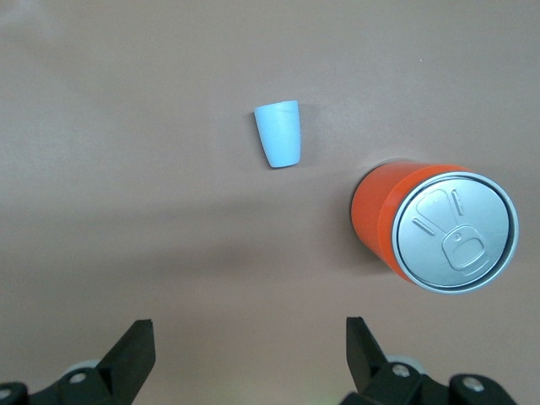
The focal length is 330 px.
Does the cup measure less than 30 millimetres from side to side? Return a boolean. False
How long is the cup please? 105 millimetres.
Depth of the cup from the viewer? 545 millimetres.
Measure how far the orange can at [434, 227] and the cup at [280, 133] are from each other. 276 millimetres.
